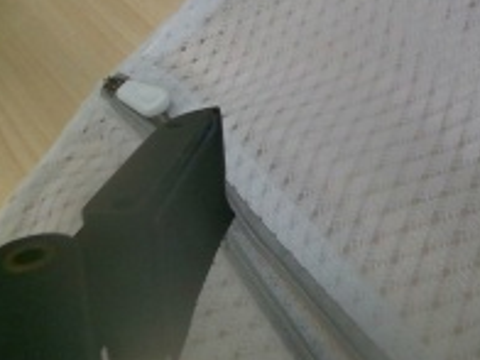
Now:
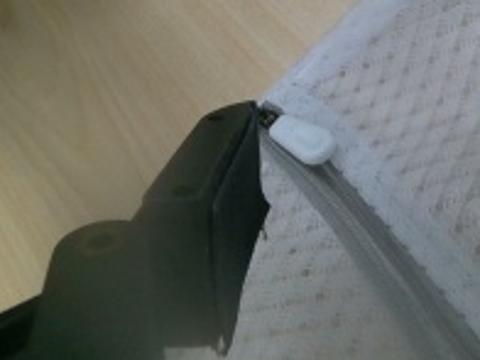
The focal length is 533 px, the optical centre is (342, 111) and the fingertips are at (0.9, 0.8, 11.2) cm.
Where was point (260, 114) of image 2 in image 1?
[110, 81]
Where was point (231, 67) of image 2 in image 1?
[91, 49]
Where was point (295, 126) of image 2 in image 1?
[138, 88]
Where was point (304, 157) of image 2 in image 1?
[144, 111]
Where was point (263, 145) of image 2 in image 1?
[113, 108]
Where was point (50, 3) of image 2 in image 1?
out of view
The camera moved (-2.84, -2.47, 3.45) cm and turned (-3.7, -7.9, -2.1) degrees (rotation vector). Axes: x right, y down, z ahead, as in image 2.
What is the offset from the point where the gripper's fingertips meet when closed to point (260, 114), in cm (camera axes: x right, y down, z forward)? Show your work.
Same point in image 1: (110, 81)
Lens distortion: small
With the camera's turn undone = (110, 81) rotated by (3.7, 7.9, 2.1) degrees = (194, 42)
Shift in y = 42 - 114 = -72 px
Pixels from centre = 42 - 111 = -69 px
Depth = (focal length * move down - pixels from centre * move ahead) / shift = (533 * (-2.47) - (-69) * 3.45) / (-72) = (-1316.51 - (-238.05)) / (-72) = -1078.46 / (-72) = 15.0 cm
Right of the camera = (x - centre x) * depth / focal length = (260 - 342) * 15.0 / 533 = -2.3 cm
Down from the camera = (y - centre y) * depth / focal length = (114 - 111) * 15.0 / 533 = 0.1 cm
From the fingertips = (right, down, depth) - fingertips = (-2.3, 0.1, 15.0) - (0.9, 0.8, 11.2) = (-3.2, -0.7, 3.8) cm
Would the fingertips close on that exact spot? no
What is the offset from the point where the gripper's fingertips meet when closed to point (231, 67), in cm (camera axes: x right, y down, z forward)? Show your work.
Same point in image 1: (91, 49)
Lens distortion: small
With the camera's turn undone = (91, 49) rotated by (3.7, 7.9, 2.1) degrees = (177, 10)
Shift in y = 10 - 67 = -57 px
Pixels from centre = 10 - 111 = -101 px
Depth = (focal length * move down - pixels from centre * move ahead) / shift = (533 * (-2.47) - (-101) * 3.45) / (-57) = (-1316.51 - (-348.45)) / (-57) = -968.06 / (-57) = 17.0 cm
Right of the camera = (x - centre x) * depth / focal length = (231 - 342) * 17.0 / 533 = -3.5 cm
Down from the camera = (y - centre y) * depth / focal length = (67 - 111) * 17.0 / 533 = -1.4 cm
From the fingertips = (right, down, depth) - fingertips = (-3.5, -1.4, 17.0) - (0.9, 0.8, 11.2) = (-4.4, -2.2, 5.8) cm
Would the fingertips close on that exact spot? no
